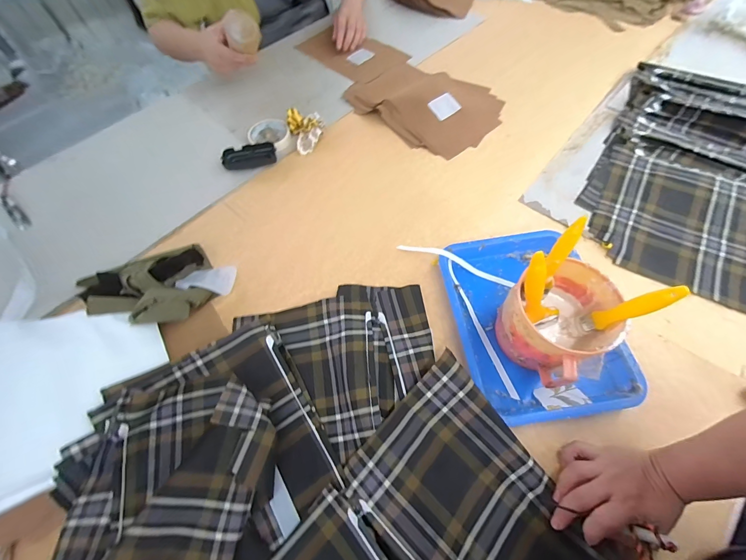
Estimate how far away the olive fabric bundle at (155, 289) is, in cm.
49.9
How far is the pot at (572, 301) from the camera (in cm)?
42.2
